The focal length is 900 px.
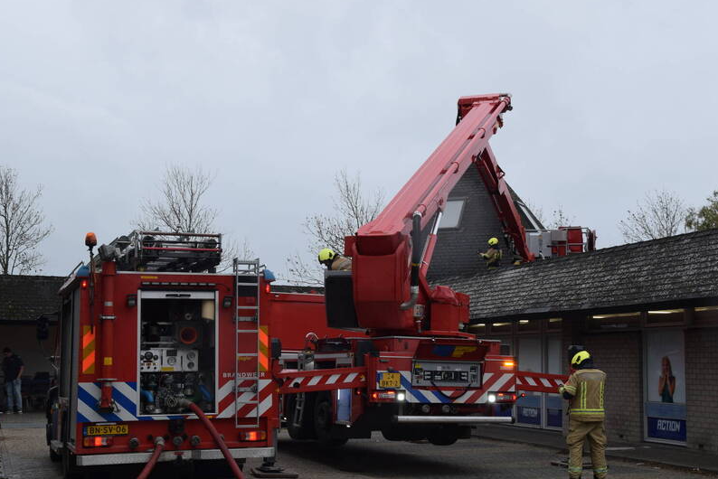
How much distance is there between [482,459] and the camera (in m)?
14.3

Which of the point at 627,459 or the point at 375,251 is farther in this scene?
the point at 627,459

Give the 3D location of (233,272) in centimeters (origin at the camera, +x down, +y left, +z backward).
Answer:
(38, 145, -1054)

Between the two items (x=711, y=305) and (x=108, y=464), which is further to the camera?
(x=711, y=305)

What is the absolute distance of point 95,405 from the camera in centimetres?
982

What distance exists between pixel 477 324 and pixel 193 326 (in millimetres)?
10228

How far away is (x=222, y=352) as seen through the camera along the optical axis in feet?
34.3

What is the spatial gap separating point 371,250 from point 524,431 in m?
8.90

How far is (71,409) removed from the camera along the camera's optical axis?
33.7 feet

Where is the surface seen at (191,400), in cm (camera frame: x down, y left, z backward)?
(187, 195, -1051)

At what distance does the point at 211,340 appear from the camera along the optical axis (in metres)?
10.7

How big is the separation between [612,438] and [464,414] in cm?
513

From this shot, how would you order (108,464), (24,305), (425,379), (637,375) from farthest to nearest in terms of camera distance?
(24,305) > (637,375) > (425,379) > (108,464)

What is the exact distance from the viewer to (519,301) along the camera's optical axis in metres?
18.4

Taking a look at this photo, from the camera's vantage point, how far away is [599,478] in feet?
37.4

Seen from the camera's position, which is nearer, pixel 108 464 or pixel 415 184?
pixel 108 464

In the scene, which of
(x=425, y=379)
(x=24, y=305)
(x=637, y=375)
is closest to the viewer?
(x=425, y=379)

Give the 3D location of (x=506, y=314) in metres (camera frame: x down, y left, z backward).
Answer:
(1.53, -2.99, -18.18)

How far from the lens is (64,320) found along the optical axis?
39.2ft

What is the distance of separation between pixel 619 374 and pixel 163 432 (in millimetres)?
9487

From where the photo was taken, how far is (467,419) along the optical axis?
41.3 ft

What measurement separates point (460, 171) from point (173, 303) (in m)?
5.20

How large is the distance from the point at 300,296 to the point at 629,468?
6540mm
